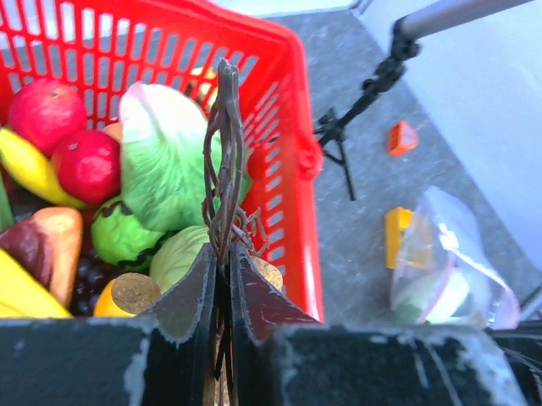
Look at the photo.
Please check if the round red fruit @ (47, 109)'s width goes beyond 10 centimetres.
[A] No
[B] Yes
A
Which object, the round red fruit @ (47, 109) or the yellow block @ (398, 216), has more distance to the camera?
[A] the round red fruit
[B] the yellow block
B
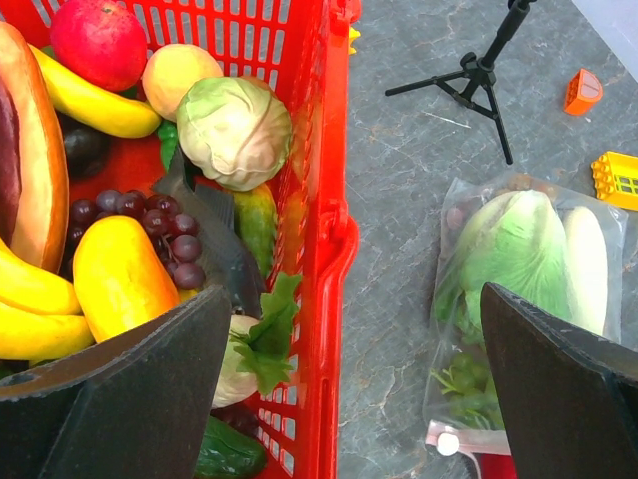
Please check if the pale round cabbage @ (233, 119)'s width goes beyond 6 centimetres.
[A] Yes
[B] No
A
